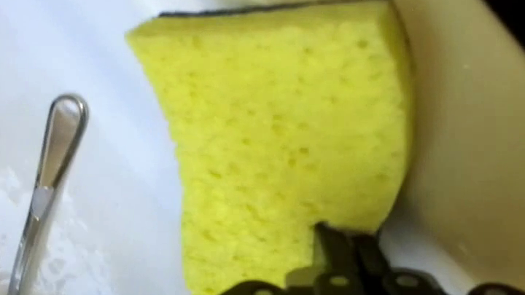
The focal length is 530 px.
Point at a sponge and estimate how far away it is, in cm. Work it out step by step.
Position in the image: (279, 80)
Opposite edges: (178, 160), (413, 103)
Apparent span = √((413 - 178)² + (160 - 103)²) = 242 px
Real span ≈ 6.9 cm
Distance from the camera = focal length · real span / apparent span = 530 · 6.9 / 242 = 15.1 cm
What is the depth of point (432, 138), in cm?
15.8
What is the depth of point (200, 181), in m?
0.162
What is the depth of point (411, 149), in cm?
14.8
